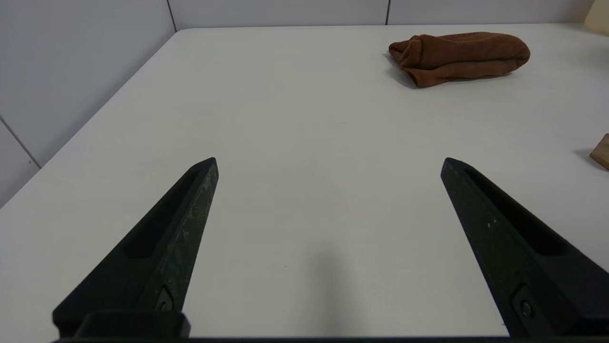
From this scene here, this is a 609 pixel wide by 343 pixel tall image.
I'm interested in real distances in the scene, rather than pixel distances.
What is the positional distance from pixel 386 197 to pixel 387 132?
0.305 ft

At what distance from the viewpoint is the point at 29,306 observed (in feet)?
0.653

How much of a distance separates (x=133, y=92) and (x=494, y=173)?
43.0cm

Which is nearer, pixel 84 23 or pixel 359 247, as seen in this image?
pixel 359 247

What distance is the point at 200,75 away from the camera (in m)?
0.432

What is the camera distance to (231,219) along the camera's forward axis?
0.245 metres

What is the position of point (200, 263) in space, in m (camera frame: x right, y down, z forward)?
(-0.074, 0.064, 0.218)

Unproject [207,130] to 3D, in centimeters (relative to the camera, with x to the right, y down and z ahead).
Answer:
(-10.5, -4.6, 33.3)

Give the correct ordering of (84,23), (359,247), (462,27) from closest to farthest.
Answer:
(359,247)
(84,23)
(462,27)

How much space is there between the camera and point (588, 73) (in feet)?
1.323

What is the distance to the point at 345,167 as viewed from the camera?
28.5cm

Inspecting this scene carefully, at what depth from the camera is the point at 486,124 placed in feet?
1.074

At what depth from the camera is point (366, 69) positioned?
0.429 m

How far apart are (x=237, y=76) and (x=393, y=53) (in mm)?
230

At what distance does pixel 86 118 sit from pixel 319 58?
0.326 meters

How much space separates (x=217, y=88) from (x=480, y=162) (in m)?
0.318

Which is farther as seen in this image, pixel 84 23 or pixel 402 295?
pixel 84 23

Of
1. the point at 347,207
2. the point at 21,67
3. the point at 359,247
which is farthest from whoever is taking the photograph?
the point at 21,67

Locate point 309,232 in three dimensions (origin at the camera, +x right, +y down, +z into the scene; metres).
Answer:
(0.004, 0.045, 0.234)

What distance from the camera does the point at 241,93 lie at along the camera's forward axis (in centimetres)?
38.9

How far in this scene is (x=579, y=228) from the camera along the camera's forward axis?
0.228 metres

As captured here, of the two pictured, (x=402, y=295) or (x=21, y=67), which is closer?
(x=402, y=295)

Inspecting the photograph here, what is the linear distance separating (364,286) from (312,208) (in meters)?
0.075
